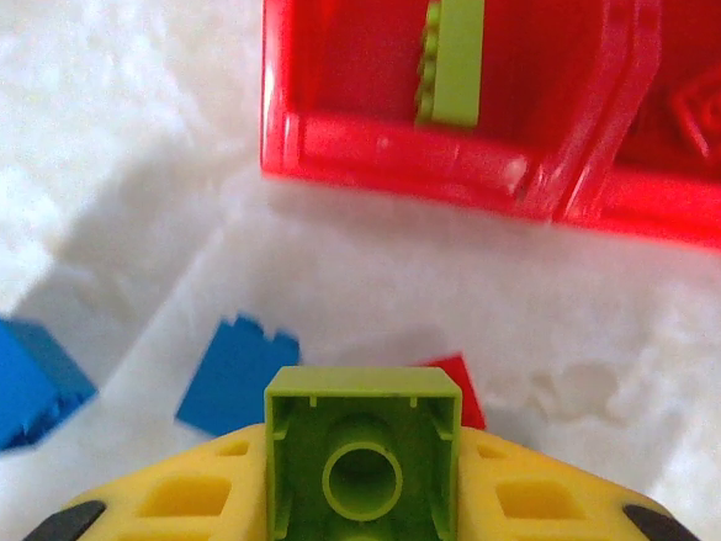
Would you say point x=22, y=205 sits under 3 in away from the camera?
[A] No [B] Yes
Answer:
A
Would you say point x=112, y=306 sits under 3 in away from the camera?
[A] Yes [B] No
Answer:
B
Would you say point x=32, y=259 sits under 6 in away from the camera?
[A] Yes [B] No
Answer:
B
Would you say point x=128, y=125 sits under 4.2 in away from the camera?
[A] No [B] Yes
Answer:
A
